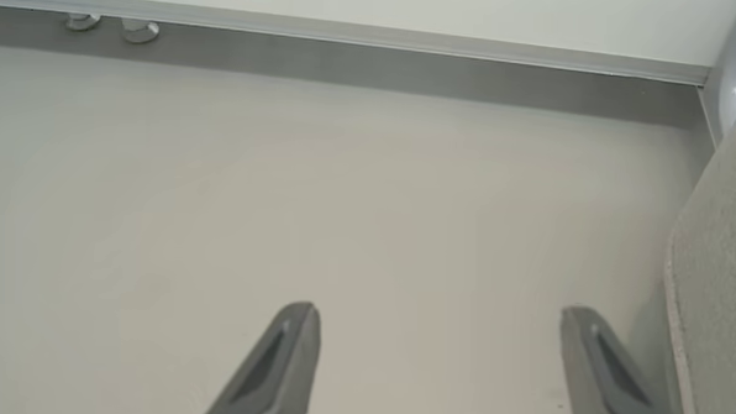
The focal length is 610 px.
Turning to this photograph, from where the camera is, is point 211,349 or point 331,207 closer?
point 211,349

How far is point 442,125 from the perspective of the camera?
636 millimetres

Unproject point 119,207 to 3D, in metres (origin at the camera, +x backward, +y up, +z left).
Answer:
(-0.556, -0.001, 0.217)

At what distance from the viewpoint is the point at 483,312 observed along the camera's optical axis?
46.9 cm

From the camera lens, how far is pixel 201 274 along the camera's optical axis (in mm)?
501

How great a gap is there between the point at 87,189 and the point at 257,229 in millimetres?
163

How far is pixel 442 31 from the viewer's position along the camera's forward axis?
1.953 ft

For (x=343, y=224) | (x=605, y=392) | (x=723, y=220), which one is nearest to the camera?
(x=605, y=392)

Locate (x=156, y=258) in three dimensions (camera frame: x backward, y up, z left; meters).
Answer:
(-0.514, -0.043, 0.174)

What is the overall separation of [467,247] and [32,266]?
0.358 meters

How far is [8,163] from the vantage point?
0.599m

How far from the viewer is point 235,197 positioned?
1.850 feet

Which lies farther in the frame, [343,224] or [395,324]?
[343,224]

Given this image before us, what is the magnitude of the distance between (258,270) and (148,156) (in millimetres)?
180

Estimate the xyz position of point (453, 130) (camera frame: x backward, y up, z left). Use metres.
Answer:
(-0.630, 0.077, -0.088)

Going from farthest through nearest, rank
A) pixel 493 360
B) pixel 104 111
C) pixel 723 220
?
pixel 104 111 > pixel 493 360 > pixel 723 220

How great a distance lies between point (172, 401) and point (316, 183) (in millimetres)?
239

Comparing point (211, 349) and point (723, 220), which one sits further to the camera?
point (211, 349)

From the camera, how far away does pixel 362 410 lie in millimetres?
411

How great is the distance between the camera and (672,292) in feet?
1.060

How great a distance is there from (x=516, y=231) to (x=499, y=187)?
0.057 meters

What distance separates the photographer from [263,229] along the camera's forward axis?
53.7 cm

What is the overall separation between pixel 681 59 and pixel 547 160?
0.483 feet
